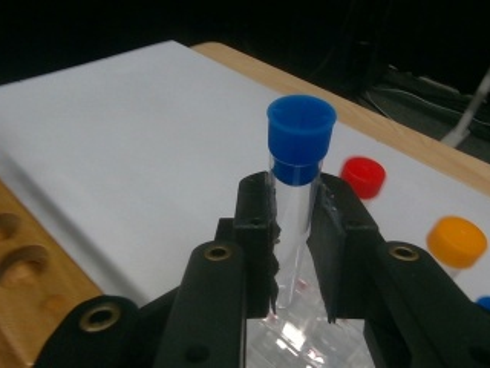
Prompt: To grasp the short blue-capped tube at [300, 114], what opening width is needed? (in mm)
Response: 12mm

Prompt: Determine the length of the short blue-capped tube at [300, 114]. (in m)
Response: 0.019m

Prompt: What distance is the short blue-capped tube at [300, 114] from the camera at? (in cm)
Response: 6.5cm

